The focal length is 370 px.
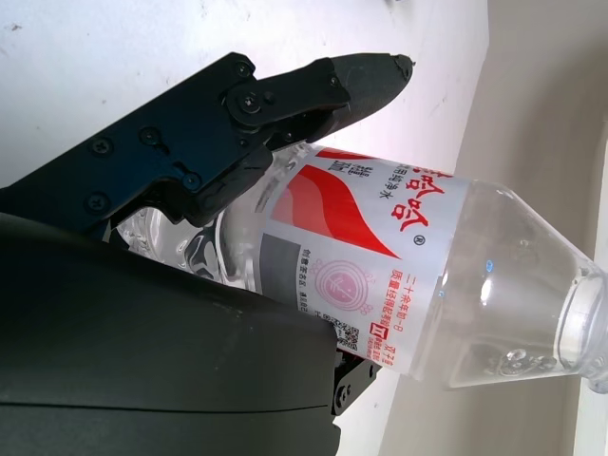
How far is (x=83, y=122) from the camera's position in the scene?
6.00 inches

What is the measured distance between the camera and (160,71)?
17.7 centimetres

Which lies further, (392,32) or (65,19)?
(392,32)

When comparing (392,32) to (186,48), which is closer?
(186,48)

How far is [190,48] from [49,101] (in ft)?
0.245

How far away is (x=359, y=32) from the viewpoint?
334 millimetres

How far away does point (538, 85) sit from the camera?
0.973 metres

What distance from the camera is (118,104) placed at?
163 millimetres

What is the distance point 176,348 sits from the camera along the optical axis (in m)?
0.060

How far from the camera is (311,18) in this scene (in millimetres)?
269

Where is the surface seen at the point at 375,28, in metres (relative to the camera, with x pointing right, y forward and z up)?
(0.062, 0.361, 0.195)

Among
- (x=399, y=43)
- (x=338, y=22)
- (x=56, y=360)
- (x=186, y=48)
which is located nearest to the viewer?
(x=56, y=360)

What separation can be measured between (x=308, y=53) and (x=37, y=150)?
0.194 metres

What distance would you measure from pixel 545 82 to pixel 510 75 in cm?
9.5

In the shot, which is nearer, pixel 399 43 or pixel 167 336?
pixel 167 336

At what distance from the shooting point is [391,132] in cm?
45.7

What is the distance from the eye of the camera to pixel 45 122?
141mm

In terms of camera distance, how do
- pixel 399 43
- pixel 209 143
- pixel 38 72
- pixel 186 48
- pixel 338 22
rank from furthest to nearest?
pixel 399 43 → pixel 338 22 → pixel 186 48 → pixel 38 72 → pixel 209 143

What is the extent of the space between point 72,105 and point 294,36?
16.1cm

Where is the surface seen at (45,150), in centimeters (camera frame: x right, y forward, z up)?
(-10.3, 14.3, 3.0)

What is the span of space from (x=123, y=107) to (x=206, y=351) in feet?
0.468

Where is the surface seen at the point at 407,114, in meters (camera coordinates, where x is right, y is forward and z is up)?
(0.125, 0.491, 0.151)

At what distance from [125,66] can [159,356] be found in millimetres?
150
